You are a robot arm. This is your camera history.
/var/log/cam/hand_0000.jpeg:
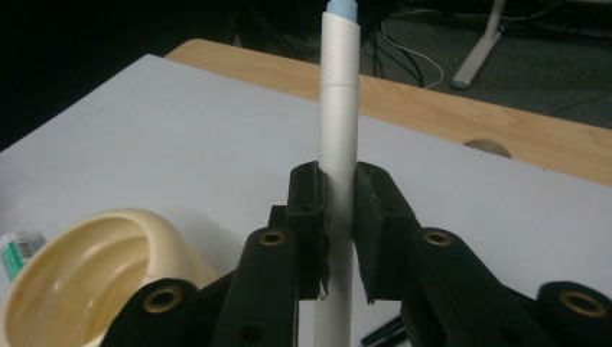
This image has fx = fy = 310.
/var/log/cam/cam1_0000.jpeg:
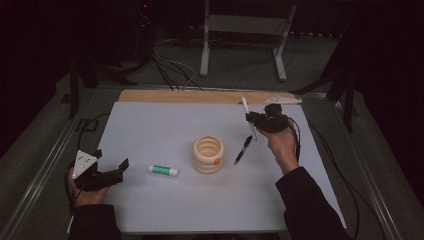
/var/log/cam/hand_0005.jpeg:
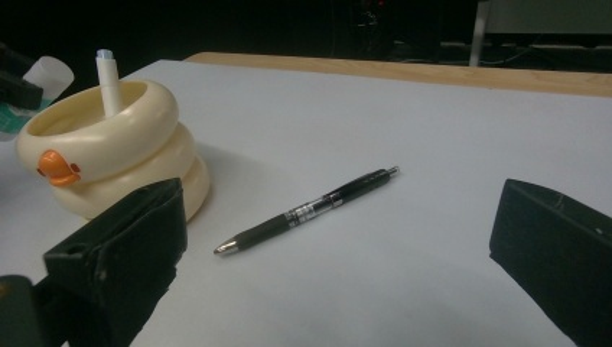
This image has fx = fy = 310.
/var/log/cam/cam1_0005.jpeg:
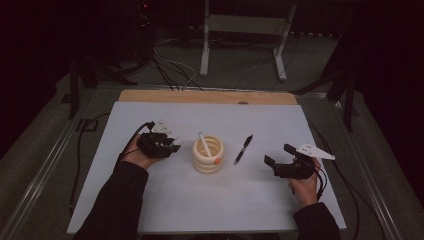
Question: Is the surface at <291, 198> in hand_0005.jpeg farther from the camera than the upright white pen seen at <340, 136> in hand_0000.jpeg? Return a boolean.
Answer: true

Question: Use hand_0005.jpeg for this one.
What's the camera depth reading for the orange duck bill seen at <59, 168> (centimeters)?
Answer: 17.8

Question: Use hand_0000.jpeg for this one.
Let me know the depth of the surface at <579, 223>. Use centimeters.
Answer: 24.5

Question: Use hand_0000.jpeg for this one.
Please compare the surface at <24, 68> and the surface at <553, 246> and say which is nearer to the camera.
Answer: surface at <553, 246>

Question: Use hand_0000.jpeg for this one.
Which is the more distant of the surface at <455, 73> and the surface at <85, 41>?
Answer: surface at <455, 73>

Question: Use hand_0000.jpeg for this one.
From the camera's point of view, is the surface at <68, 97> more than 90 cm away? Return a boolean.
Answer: false

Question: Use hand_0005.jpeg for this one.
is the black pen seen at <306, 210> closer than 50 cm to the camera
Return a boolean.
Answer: true

